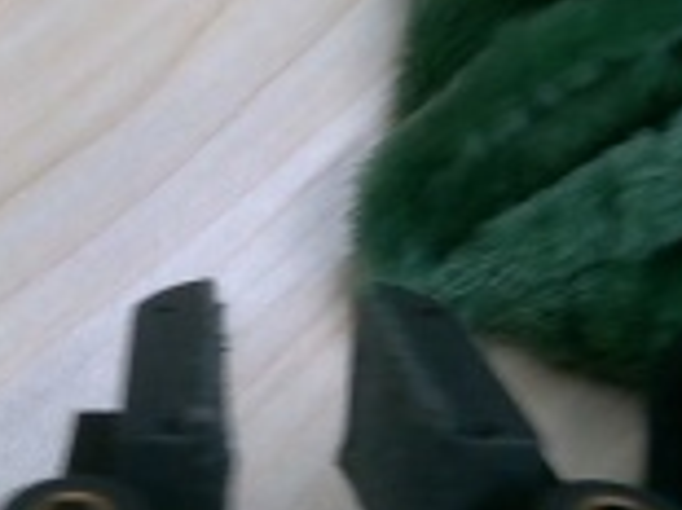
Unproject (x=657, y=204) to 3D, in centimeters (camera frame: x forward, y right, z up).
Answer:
(14.4, 4.4, 0.7)

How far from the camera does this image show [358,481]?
103 mm

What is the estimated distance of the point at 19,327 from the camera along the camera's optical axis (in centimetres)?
14.2

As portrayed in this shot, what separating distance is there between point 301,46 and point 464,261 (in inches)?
2.27

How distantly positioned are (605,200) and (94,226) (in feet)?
0.255

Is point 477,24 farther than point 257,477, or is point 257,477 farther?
point 477,24

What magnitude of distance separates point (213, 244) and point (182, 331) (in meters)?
0.060

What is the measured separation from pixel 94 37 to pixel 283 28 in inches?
1.35

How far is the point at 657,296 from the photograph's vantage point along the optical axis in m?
0.144

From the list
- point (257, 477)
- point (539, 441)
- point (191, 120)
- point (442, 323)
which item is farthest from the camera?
point (191, 120)

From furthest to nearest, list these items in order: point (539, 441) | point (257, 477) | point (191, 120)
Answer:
point (191, 120) → point (257, 477) → point (539, 441)

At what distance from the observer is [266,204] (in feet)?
0.519

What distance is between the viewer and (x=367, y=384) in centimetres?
10.0

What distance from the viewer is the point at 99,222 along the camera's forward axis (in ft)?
0.499

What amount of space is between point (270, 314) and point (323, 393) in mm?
15

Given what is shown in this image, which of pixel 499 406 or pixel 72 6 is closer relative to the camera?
pixel 499 406

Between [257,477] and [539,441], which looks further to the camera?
[257,477]

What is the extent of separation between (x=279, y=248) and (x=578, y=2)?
6.1 cm

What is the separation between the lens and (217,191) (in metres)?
0.158

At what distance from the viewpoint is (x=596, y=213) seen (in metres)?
0.146

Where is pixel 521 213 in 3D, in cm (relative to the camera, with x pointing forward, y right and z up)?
(13.9, 2.5, 0.6)

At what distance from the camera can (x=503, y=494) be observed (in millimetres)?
76

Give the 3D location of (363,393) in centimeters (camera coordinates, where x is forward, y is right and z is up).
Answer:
(10.5, 0.2, -1.5)
